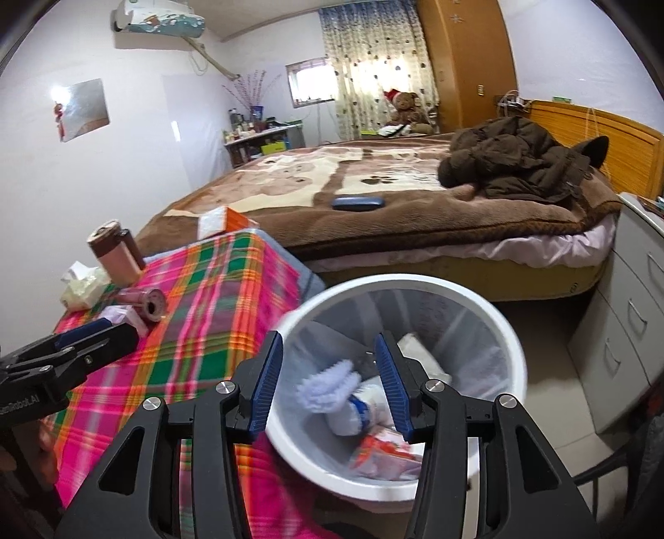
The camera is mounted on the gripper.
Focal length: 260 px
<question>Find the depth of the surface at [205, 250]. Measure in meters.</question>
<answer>about 0.460 m</answer>
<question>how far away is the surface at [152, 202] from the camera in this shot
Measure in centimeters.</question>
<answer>about 148.3 cm</answer>
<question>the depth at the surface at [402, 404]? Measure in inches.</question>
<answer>about 3.0 in</answer>
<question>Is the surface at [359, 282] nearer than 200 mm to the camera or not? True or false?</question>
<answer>false</answer>
